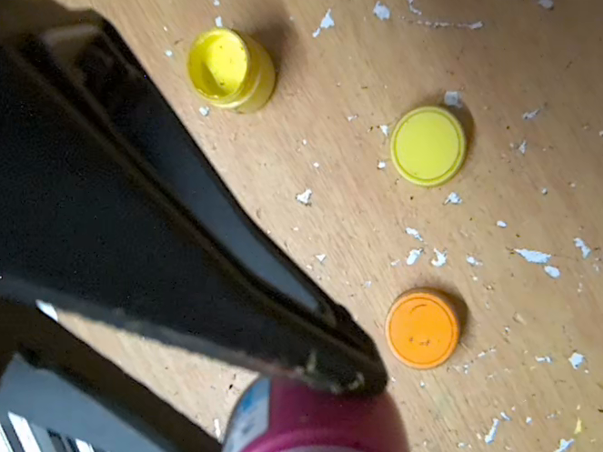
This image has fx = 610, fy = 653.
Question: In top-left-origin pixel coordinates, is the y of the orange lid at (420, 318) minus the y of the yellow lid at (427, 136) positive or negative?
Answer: positive

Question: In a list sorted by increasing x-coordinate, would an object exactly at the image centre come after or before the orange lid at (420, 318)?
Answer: before

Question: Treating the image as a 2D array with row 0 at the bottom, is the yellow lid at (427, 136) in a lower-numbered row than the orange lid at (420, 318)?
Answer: no

